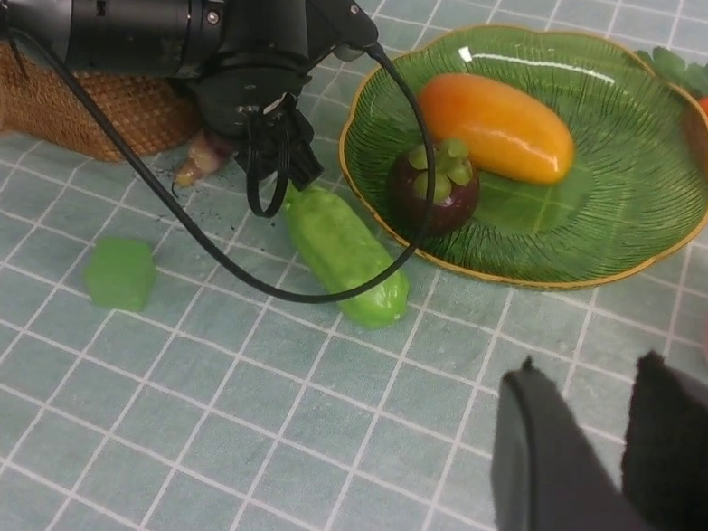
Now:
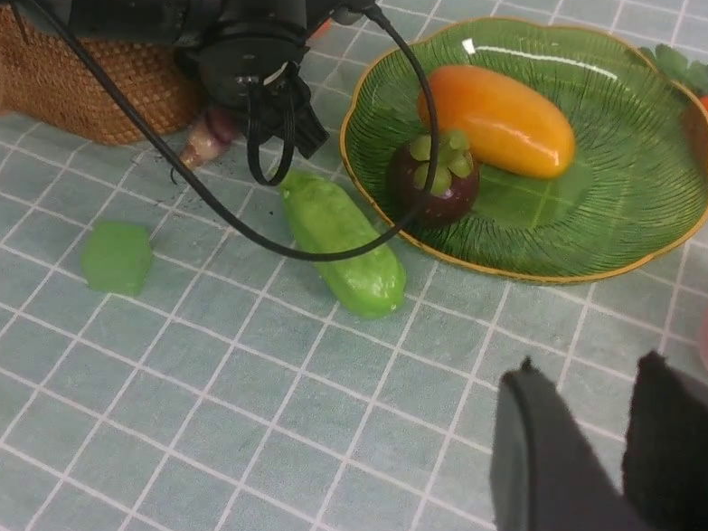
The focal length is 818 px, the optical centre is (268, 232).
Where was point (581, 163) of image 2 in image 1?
[581, 167]
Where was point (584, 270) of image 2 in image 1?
[587, 274]
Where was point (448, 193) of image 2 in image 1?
[449, 201]
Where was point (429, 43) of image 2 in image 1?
[425, 52]
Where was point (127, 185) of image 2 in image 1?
[128, 201]
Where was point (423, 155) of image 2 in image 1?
[422, 163]
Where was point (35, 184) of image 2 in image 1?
[38, 202]
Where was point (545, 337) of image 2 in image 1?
[550, 343]
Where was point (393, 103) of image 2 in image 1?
[392, 112]
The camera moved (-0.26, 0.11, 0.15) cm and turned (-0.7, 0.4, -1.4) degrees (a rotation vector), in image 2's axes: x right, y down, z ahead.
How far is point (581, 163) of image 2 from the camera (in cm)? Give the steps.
Same point in image 1: (581, 167)
Lens distortion: small
Without the rotation = (581, 167) rotated by (0.7, -0.4, 1.4) degrees = (576, 165)
Disparity in x = 576 - 581 = -5 px, too small to triangulate
Estimated depth ≈ 60.0 cm
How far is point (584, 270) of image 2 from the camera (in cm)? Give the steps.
Same point in image 1: (587, 274)
Lens distortion: small
Without the rotation = (587, 274) rotated by (0.7, -0.4, 1.4) degrees = (579, 272)
Disparity in x = 579 - 584 = -5 px, too small to triangulate
Estimated depth ≈ 53.0 cm
